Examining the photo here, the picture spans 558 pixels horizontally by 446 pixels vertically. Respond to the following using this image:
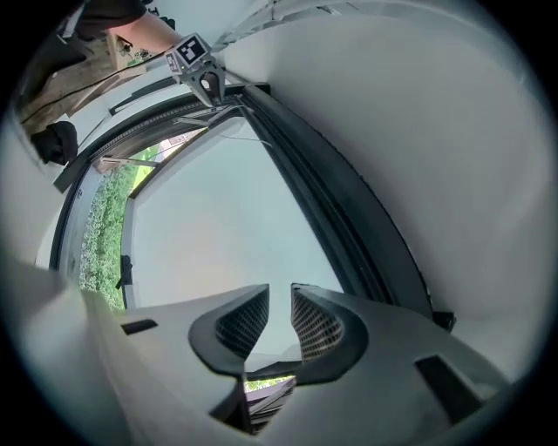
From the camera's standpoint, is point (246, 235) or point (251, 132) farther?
point (251, 132)

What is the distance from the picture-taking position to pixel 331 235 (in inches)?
6.83

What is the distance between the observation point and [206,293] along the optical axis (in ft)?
0.920

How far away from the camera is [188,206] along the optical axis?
14.88 inches

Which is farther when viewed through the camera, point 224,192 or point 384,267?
point 224,192

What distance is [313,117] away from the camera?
0.311 meters

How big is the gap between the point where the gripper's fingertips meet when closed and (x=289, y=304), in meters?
0.185

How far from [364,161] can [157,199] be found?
0.722 m

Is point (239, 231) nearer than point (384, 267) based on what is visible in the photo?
No

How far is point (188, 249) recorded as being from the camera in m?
0.329

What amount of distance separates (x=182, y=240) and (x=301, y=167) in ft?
1.259

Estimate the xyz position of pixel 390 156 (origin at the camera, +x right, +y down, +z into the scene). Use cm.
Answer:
(19.6, -11.2, 17.9)

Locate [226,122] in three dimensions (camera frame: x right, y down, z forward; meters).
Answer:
(-0.217, -0.396, 0.443)

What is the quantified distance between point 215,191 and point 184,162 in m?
0.280

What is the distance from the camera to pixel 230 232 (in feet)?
1.056

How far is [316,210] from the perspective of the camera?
0.615ft

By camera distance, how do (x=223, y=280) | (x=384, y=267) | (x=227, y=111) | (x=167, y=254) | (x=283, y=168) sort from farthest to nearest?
(x=227, y=111), (x=167, y=254), (x=223, y=280), (x=283, y=168), (x=384, y=267)

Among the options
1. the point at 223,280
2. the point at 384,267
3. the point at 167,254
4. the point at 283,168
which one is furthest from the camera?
the point at 167,254

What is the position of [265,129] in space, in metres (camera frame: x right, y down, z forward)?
(-0.032, -0.205, 0.264)

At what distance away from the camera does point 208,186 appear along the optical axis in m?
0.387

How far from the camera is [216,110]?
1.299 ft

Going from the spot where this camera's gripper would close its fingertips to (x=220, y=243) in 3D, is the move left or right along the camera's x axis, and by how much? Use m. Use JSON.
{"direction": "left", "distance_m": 0.144}

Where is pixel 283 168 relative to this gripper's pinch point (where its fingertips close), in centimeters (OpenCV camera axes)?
(1.4, -14.3, 11.7)

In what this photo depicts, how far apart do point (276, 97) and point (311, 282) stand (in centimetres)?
65.1

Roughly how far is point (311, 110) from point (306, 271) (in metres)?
0.421

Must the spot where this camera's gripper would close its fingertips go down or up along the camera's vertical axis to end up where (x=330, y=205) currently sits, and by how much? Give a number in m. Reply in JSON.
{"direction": "up", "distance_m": 0.074}

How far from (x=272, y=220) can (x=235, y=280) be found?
165 millimetres
